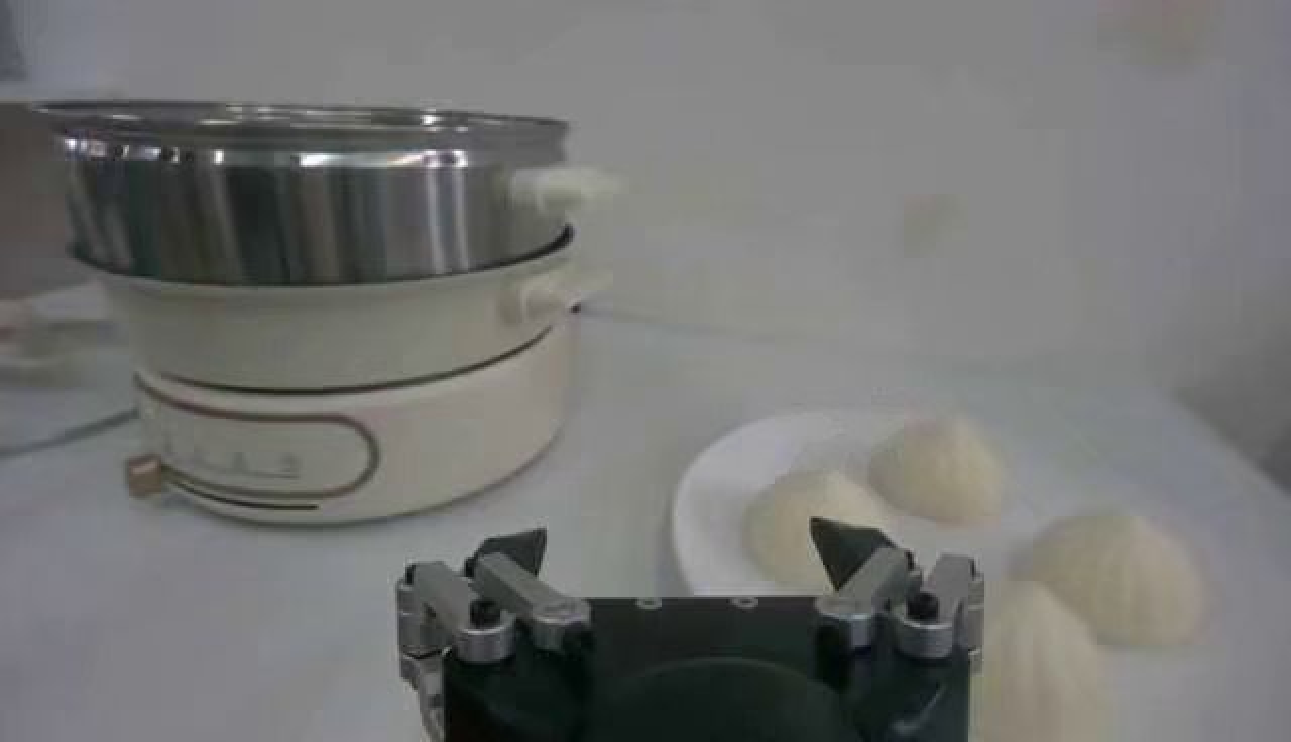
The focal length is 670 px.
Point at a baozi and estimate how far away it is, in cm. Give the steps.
Position in the image: (939, 470)
Opposite edges: (935, 420), (935, 521)
Size in pixels = 521 - 420 = 101 px
Real size: about 7.1 cm
Distance = focal length * real size / size in pixels = 670 * 7.1 / 101 = 47.1 cm
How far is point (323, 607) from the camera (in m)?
0.335
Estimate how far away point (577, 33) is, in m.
0.681
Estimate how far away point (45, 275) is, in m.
0.976
